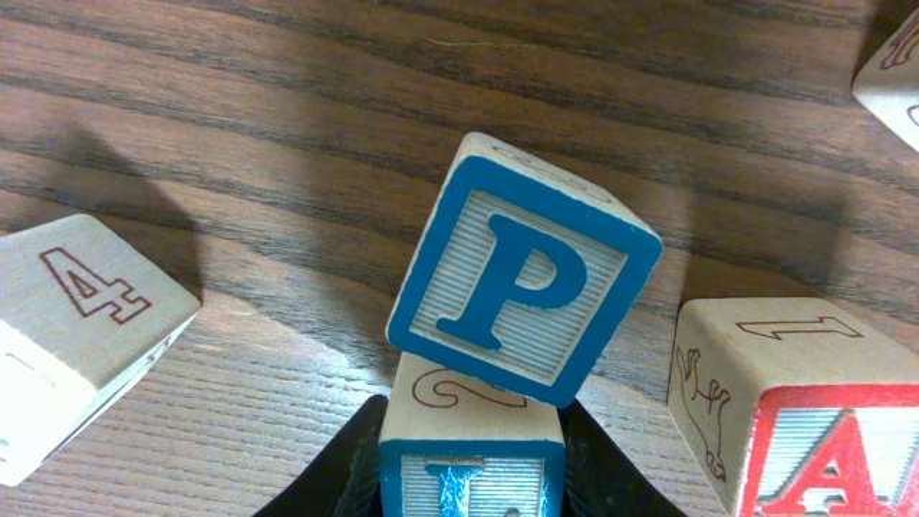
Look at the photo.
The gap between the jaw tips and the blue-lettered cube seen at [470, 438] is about 0.026m.
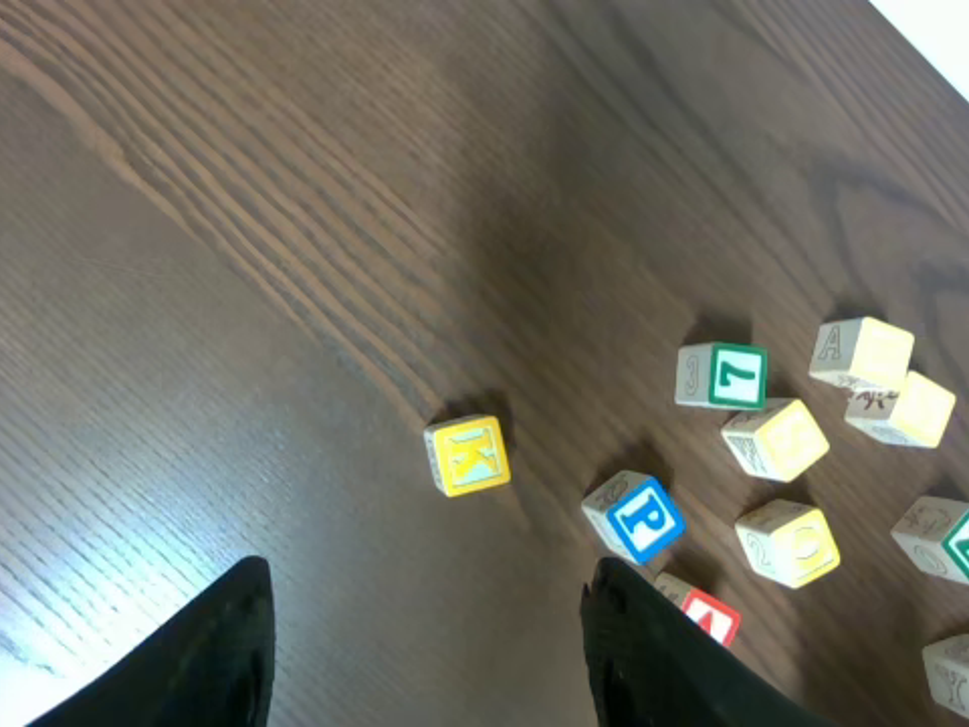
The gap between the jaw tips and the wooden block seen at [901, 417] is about 0.330m.
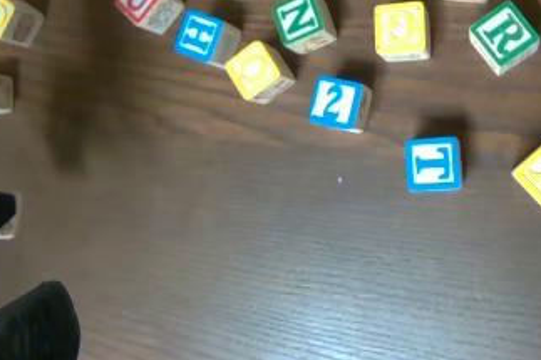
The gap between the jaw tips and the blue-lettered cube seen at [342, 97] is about 0.243m.
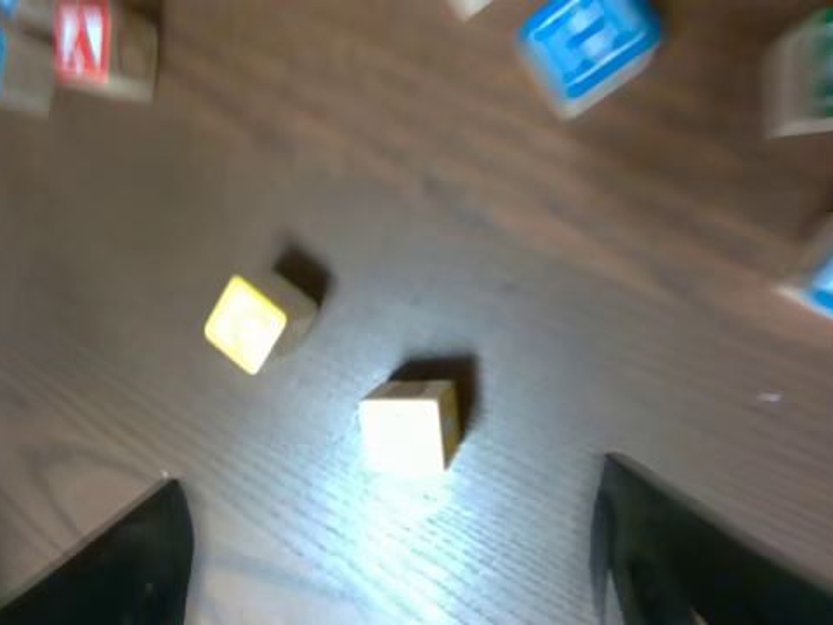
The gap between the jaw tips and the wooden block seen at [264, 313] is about 0.142m.
